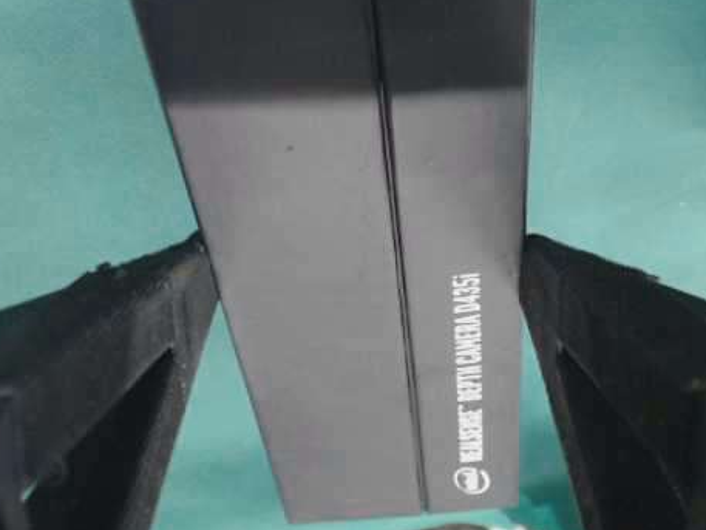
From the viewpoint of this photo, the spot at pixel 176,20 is 13 centimetres away.
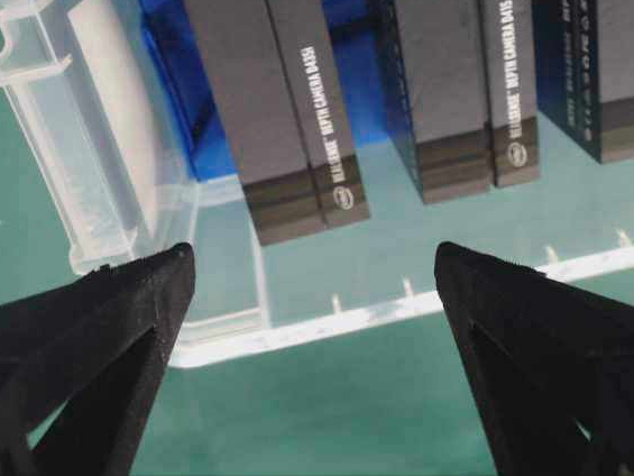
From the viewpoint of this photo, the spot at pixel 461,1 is 28 centimetres away.
